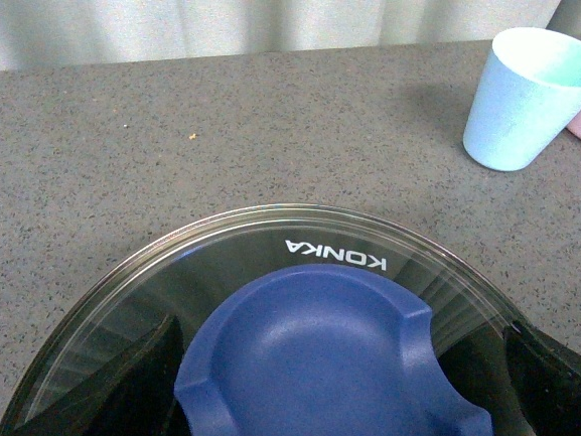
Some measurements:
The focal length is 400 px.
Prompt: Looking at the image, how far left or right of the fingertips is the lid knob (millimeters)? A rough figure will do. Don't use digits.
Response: Left by three millimetres

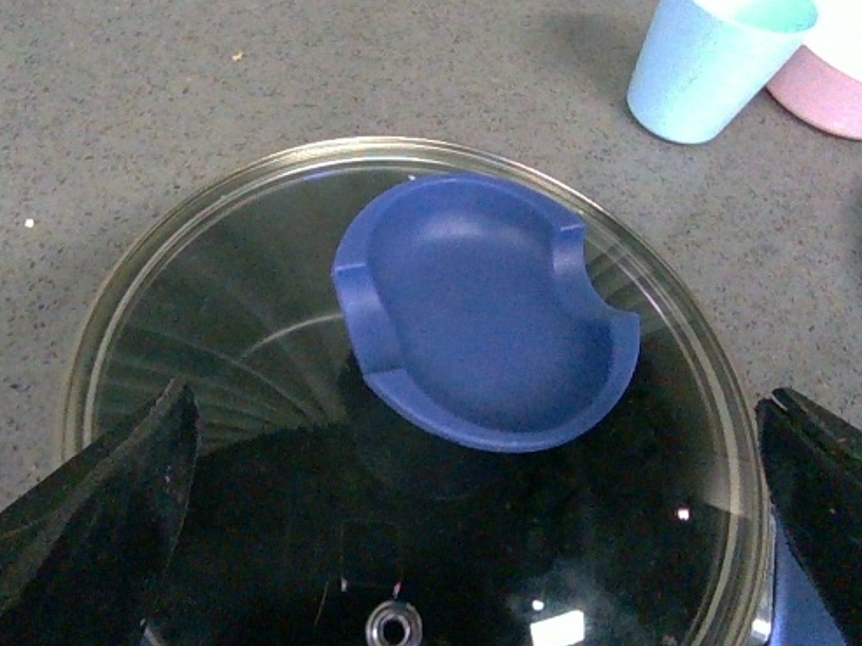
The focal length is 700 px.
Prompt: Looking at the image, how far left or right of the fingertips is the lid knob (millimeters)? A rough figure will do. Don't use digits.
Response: Right by seven millimetres

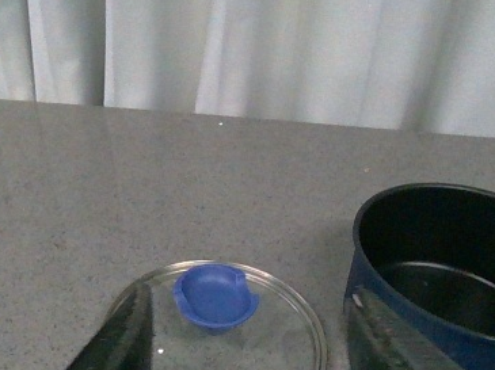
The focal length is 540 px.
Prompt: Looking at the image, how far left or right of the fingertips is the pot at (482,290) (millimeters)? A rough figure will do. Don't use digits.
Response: Right by two hundred thirty-two millimetres

